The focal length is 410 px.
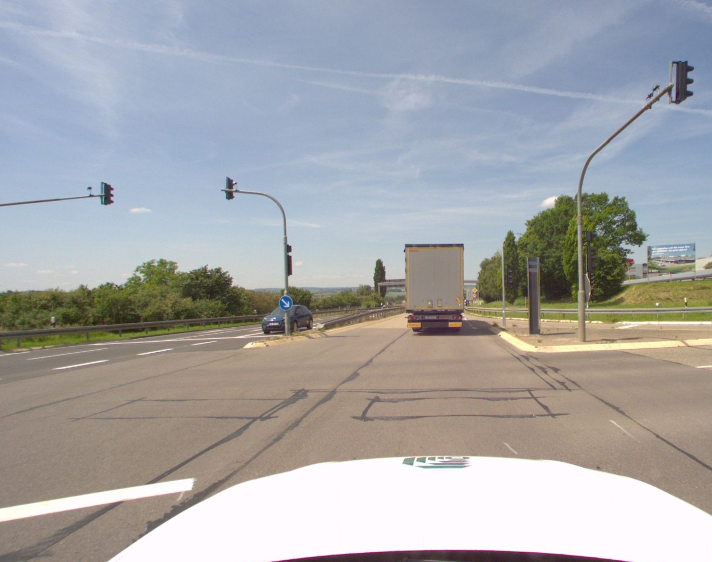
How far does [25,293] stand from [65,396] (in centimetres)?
2991

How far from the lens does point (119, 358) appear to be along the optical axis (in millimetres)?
15012

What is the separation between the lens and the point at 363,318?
3076 centimetres

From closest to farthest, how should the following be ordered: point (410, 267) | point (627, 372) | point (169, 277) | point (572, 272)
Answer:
point (627, 372), point (410, 267), point (572, 272), point (169, 277)

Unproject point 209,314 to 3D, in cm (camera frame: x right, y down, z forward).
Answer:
(-1220, 297, 3869)

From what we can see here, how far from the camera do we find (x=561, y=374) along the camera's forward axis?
25.0 feet

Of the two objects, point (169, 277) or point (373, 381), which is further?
point (169, 277)

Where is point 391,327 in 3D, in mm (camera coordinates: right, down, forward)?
(2247, 2714, 23837)

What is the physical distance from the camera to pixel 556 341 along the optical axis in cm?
1206

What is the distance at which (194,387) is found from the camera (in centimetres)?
823

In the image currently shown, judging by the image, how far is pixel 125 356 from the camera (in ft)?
50.9

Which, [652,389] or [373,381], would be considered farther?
[373,381]

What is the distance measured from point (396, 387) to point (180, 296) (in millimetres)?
37882

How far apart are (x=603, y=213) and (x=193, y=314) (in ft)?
141

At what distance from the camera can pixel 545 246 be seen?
44.6m

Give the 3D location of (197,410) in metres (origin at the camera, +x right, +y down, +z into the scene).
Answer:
(-2.21, 1.88, 6.40)

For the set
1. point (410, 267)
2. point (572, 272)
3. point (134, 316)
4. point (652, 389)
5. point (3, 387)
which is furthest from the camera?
point (134, 316)

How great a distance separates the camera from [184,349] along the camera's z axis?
16423mm

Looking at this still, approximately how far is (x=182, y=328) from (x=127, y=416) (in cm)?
3285

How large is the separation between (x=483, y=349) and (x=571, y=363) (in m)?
3.40

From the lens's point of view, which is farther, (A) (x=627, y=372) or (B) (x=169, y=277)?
(B) (x=169, y=277)

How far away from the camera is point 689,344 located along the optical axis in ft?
36.6

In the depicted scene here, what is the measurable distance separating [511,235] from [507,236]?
0.64m
